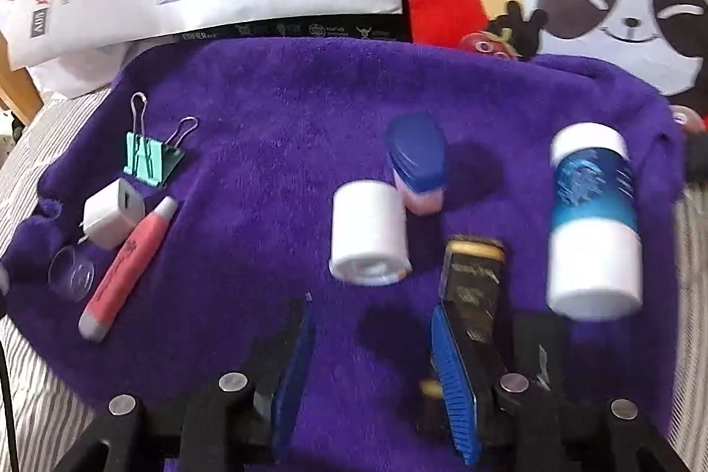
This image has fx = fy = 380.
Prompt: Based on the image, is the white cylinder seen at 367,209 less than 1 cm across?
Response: no

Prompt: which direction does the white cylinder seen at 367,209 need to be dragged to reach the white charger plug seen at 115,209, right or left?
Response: left

